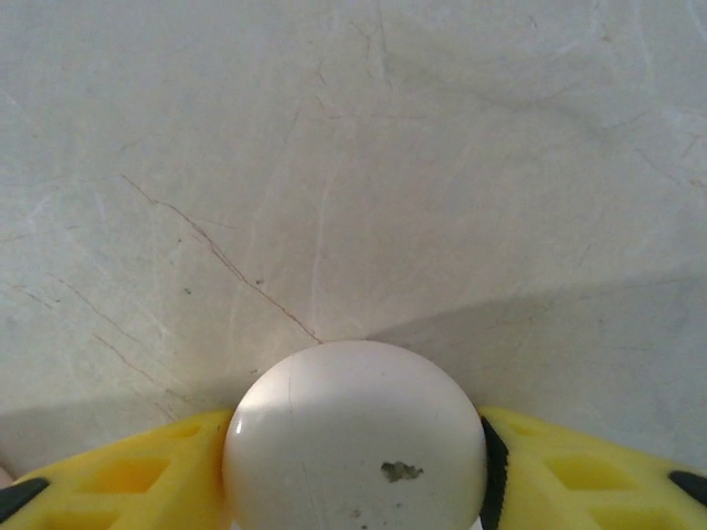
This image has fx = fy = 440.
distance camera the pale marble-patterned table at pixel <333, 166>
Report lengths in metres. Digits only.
0.074

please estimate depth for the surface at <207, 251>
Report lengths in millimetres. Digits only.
79

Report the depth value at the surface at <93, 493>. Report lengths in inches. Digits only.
2.4

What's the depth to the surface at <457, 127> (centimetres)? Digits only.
7.1

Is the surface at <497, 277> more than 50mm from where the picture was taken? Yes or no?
yes

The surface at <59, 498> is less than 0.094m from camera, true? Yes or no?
yes

